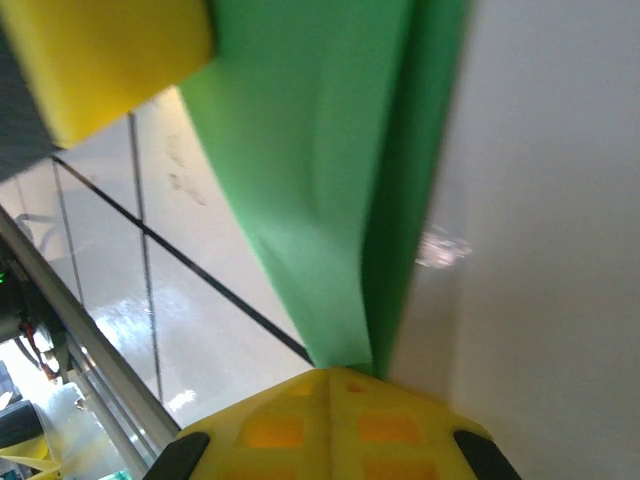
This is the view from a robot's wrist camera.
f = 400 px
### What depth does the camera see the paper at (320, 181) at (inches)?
around 3.0 inches

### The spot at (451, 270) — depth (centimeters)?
around 6.6 centimeters

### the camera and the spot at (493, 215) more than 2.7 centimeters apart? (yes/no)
yes

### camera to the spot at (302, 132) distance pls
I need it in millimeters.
around 76 millimeters

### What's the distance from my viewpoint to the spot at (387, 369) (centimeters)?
around 8.2 centimeters

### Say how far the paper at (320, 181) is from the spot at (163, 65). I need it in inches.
around 1.6 inches

